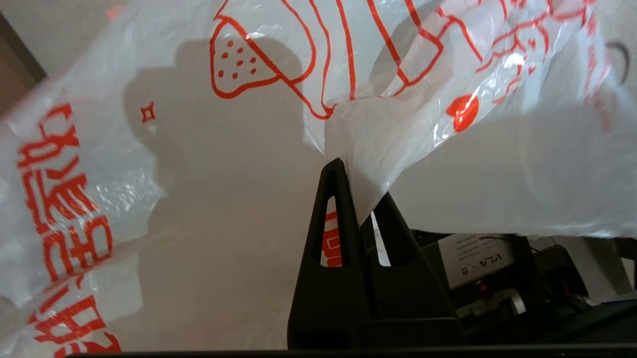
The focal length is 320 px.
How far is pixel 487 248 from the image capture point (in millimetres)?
441

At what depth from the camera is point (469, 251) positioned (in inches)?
17.29

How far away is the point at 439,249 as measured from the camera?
432 mm

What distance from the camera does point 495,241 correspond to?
0.440 metres

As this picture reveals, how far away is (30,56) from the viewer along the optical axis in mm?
489

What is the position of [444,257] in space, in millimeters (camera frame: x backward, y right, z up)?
(-438, 170, -100)

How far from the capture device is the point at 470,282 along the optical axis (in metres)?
0.456

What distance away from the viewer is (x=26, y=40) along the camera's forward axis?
483mm

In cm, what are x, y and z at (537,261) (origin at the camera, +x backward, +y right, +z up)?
(-44.3, 30.3, -10.7)

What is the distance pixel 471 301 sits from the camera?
464mm

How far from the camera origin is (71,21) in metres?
0.483
